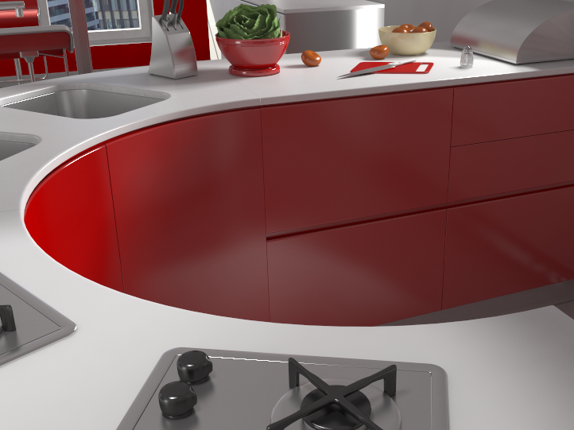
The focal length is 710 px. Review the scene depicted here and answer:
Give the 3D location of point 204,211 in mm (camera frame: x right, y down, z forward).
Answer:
(-219, -9, 1907)

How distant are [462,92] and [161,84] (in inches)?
34.9

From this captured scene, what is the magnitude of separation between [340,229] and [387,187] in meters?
0.19

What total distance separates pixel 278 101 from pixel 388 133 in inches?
14.1

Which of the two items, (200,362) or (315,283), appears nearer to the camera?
(200,362)

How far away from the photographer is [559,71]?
217 cm

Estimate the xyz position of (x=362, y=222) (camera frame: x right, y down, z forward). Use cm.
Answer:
(23, 2, 214)

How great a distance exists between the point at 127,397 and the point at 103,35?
20.4ft

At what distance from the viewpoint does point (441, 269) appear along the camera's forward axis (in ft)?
7.52

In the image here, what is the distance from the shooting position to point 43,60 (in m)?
6.28

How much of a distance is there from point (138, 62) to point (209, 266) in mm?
4964

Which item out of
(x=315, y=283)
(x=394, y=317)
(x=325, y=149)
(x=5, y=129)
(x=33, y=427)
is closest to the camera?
(x=33, y=427)

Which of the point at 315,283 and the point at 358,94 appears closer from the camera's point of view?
the point at 358,94

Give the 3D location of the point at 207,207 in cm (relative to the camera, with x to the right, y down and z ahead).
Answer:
(-21, -2, 191)

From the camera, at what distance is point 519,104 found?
216cm

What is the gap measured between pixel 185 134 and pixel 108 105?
1.32ft

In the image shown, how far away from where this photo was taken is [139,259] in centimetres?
178

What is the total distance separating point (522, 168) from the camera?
2257 millimetres

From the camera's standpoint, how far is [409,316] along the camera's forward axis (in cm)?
232

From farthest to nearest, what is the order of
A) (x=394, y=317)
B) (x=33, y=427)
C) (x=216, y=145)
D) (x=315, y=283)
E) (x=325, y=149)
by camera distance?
1. (x=394, y=317)
2. (x=315, y=283)
3. (x=325, y=149)
4. (x=216, y=145)
5. (x=33, y=427)

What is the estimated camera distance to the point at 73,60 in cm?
636

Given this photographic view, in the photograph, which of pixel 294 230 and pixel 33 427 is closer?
pixel 33 427

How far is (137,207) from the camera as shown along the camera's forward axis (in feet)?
5.71
